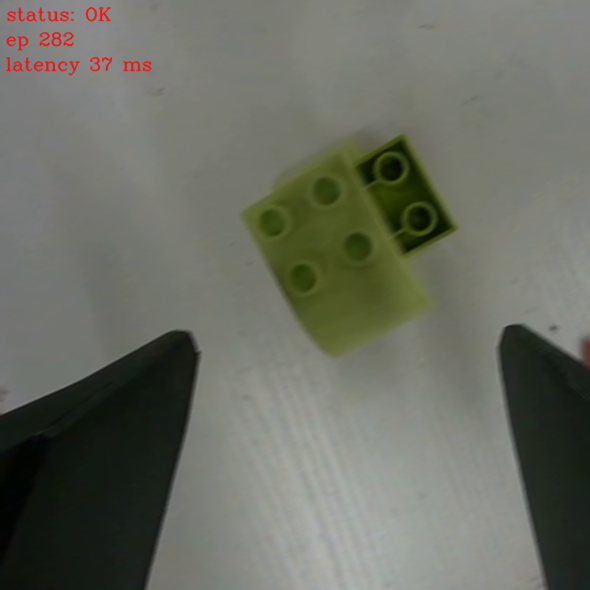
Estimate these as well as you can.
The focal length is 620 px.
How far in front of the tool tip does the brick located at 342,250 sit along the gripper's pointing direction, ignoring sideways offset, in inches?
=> 0.7 in
